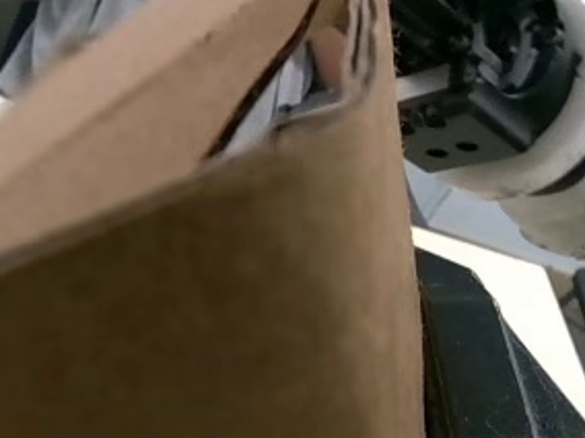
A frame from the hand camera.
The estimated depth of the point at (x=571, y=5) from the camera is 9 in.
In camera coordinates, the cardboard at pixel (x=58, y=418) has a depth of 2 in.
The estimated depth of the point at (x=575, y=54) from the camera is 9 in.
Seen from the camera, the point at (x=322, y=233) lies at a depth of 2 in.
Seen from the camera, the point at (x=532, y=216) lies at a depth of 10 in.
